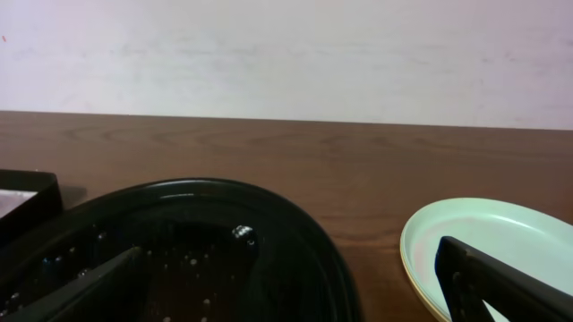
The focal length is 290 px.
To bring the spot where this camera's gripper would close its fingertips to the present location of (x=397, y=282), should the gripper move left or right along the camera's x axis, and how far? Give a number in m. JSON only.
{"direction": "right", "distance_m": 0.108}

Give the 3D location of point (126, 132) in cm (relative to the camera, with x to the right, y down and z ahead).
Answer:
(-31.0, -5.3, 57.0)

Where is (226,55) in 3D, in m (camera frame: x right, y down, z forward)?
(-0.111, -0.200, 0.554)

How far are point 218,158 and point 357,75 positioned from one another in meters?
0.30

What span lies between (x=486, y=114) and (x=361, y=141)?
10.26 inches

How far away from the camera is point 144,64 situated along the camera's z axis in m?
0.58

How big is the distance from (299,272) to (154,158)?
322 mm

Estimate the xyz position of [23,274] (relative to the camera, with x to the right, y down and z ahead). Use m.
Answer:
(-0.255, 0.112, 0.283)

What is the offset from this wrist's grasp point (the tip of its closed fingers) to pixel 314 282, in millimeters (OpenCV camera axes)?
(29, 79, 174)

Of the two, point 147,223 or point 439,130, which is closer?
point 147,223

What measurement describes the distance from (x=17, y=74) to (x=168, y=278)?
2.197 ft

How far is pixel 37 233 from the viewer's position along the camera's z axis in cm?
31.9

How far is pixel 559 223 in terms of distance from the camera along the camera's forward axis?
0.30m

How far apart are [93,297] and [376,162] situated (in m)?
0.43

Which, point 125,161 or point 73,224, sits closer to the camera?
point 73,224

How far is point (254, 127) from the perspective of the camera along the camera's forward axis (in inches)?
22.83

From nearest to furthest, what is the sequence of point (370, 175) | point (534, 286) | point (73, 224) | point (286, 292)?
point (534, 286)
point (286, 292)
point (73, 224)
point (370, 175)

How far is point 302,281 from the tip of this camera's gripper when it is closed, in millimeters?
196

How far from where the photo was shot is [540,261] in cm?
28.4

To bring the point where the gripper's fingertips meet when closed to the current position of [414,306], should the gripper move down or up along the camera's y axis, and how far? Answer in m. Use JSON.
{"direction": "down", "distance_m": 0.093}

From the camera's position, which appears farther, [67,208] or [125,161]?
[125,161]

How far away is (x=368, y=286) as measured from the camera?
0.886 feet

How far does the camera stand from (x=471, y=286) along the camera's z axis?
0.08 meters

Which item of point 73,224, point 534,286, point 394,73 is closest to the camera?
point 534,286

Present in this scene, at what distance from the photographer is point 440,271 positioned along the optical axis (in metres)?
0.09

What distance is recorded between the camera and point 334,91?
56.4cm

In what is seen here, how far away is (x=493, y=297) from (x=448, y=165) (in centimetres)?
42.8
